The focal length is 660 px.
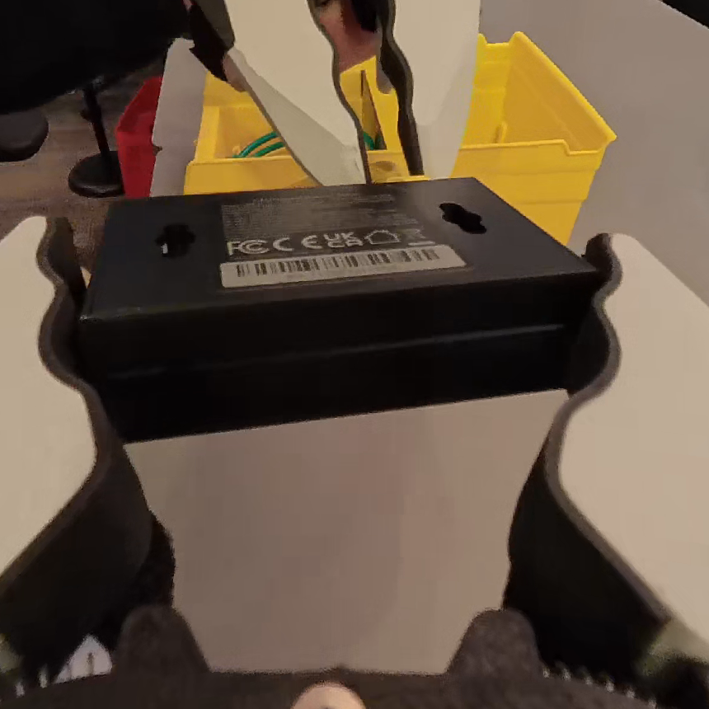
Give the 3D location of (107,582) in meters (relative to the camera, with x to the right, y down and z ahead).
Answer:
(-0.027, 0.024, 0.074)

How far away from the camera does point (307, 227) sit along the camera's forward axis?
12.1 cm

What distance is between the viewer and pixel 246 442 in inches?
15.04

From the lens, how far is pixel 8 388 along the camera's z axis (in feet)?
0.27

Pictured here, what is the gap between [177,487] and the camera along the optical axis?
361 mm

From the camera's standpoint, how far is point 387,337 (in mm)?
108

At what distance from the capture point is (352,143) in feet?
0.53

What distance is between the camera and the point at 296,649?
0.31 m

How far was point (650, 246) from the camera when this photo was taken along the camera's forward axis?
519mm

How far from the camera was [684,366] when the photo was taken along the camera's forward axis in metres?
0.09
